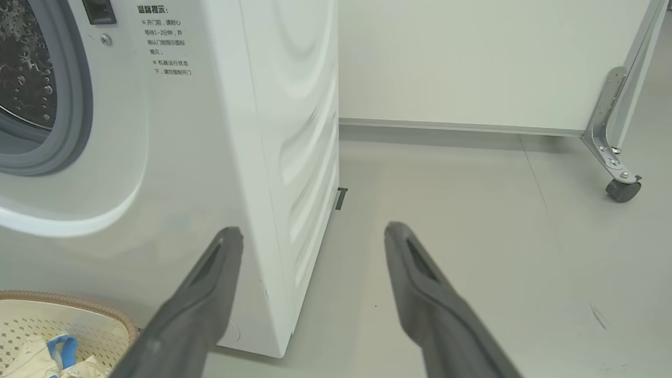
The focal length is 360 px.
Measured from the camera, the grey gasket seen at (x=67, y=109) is 30.9 cm away.
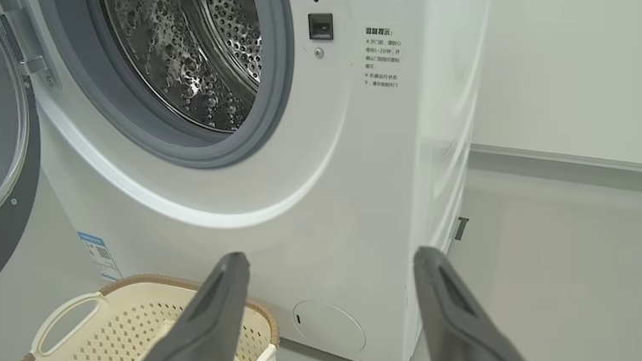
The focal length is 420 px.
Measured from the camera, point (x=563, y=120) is 93.1 cm away.
